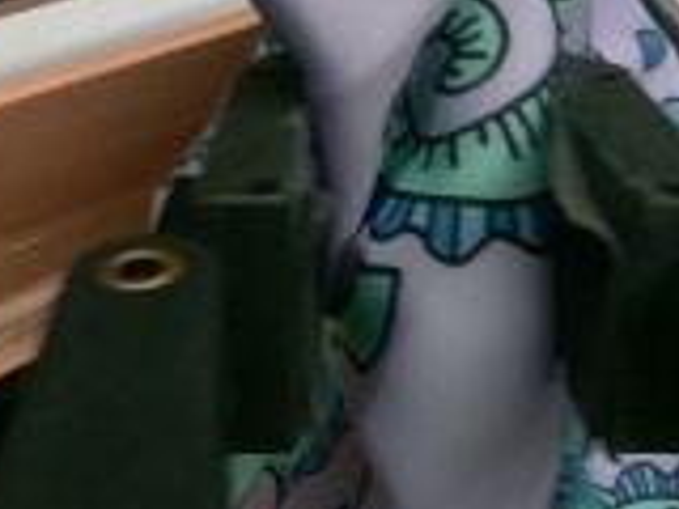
Where along the depth axis is the patterned cloth seen at <460, 36>, counting from the camera? Use a full sentence. The picture puts the patterned cloth seen at <460, 36> at a depth of 3.8 inches.
Compute the depth of point <91, 176> in camera coordinates. Use a full sentence. From the viewpoint of this photo, point <91, 176> is 9.0 inches away.
Which of point <180, 150> and point <651, 430> is the camera farther from? Use a full sentence. Looking at point <180, 150> and point <651, 430>, the one further back is point <180, 150>.
